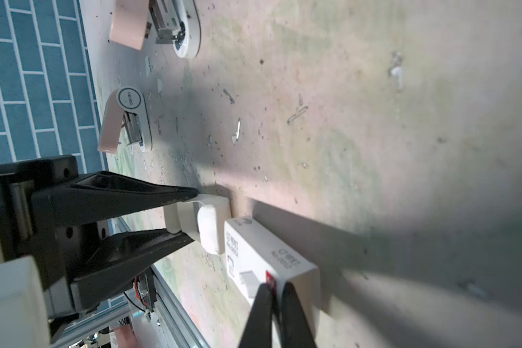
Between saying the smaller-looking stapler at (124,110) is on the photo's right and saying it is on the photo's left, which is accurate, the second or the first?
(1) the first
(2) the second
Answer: (2)
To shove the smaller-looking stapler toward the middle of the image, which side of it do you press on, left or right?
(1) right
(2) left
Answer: (2)
